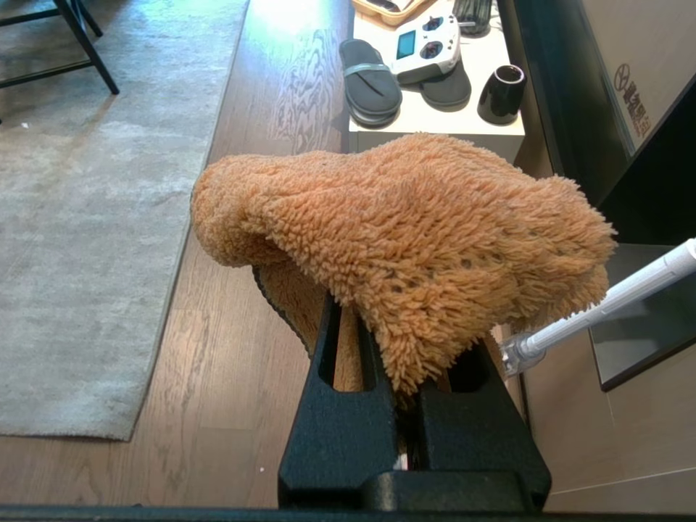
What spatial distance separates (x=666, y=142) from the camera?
70.2 centimetres

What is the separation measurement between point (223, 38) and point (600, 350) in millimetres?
1737

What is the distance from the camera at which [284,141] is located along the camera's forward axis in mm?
1554

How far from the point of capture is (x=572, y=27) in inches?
36.79

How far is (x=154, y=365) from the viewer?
1161 millimetres

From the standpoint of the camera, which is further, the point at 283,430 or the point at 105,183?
the point at 105,183

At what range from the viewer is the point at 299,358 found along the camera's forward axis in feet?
3.846

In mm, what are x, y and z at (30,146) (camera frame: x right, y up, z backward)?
(-1064, 383, -1520)

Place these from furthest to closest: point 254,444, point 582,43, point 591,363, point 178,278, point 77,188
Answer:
point 77,188, point 178,278, point 254,444, point 582,43, point 591,363

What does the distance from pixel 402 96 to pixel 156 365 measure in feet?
2.904

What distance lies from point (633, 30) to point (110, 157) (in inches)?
57.41

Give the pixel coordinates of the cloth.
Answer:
(413, 239)

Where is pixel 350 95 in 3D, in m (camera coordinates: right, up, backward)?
(0.001, 0.368, -1.029)

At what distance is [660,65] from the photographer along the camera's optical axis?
678mm

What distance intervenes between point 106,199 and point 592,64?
1.338 meters

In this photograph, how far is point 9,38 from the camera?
70.39 inches

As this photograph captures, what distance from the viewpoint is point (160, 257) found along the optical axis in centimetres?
131.8

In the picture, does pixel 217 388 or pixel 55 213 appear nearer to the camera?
pixel 217 388
